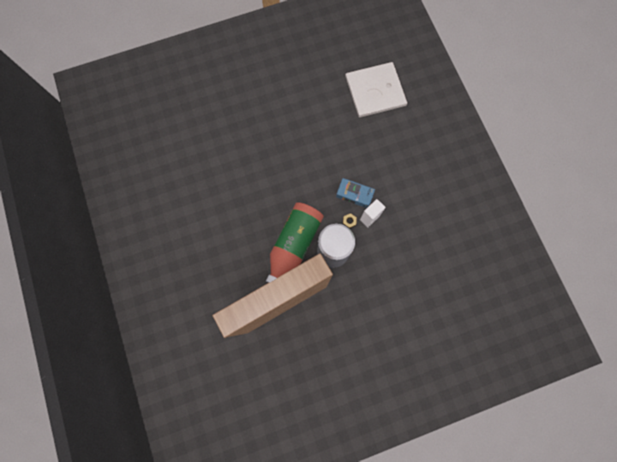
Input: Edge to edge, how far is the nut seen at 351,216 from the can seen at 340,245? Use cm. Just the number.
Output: 3
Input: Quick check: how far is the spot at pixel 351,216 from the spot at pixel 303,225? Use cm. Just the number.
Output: 12
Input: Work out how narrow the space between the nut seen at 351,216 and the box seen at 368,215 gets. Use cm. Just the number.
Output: 1
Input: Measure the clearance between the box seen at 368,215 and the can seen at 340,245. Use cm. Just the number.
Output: 6
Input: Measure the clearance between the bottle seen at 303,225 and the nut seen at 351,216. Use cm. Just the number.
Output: 5
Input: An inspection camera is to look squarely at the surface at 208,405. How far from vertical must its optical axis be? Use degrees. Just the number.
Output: 0
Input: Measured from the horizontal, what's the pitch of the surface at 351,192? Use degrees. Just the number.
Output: 0
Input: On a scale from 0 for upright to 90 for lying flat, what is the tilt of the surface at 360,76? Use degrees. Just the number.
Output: 90
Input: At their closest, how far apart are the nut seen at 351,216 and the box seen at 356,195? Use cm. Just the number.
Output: 3
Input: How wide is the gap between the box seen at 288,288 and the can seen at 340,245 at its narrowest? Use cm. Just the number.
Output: 2
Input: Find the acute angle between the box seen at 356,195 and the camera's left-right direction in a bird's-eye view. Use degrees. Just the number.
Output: 20
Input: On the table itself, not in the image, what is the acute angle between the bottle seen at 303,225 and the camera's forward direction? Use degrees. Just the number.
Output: 26
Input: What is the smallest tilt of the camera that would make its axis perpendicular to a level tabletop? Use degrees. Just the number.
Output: 12
